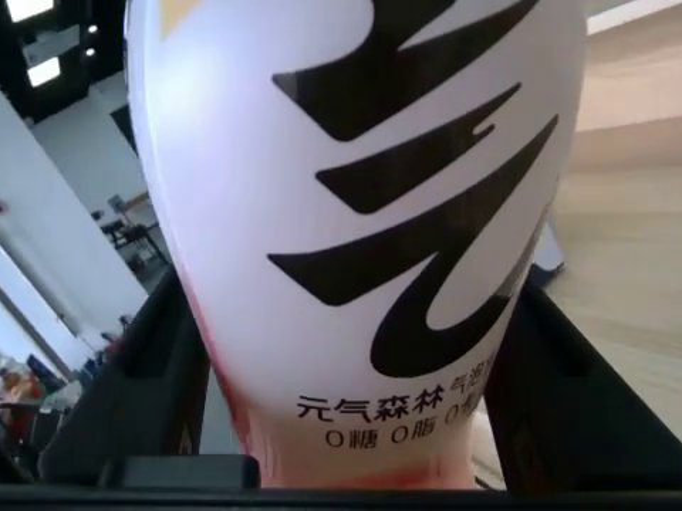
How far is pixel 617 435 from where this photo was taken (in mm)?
71

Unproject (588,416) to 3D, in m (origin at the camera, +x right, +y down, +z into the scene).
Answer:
(0.038, 0.025, 0.074)

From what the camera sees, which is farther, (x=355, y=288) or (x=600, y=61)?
(x=600, y=61)

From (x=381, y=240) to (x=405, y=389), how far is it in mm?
29

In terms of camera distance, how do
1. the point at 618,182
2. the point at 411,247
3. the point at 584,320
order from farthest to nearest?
the point at 618,182 > the point at 584,320 > the point at 411,247

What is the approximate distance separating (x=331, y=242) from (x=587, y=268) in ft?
1.277

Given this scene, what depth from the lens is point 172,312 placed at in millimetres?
91

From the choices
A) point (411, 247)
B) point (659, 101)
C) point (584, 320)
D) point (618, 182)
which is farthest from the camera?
point (659, 101)

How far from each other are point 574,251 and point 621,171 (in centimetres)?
13.5

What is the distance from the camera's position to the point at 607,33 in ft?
1.945

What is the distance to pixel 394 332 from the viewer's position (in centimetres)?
6.9

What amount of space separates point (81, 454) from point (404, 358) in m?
0.049

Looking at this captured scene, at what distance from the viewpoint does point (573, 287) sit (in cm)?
38.5

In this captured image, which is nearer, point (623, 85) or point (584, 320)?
point (584, 320)

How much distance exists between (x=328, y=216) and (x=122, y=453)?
0.045m

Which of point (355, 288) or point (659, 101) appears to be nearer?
point (355, 288)

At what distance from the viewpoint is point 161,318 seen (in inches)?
3.52

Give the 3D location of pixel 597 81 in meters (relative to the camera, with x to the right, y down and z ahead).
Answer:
(0.340, -0.232, 0.644)

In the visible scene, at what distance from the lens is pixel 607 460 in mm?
67

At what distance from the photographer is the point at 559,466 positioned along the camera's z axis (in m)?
0.071

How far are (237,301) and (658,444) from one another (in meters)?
0.064

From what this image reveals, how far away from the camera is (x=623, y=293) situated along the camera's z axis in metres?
0.351

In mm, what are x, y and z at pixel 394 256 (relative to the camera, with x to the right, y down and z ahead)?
(7, 0, 62)
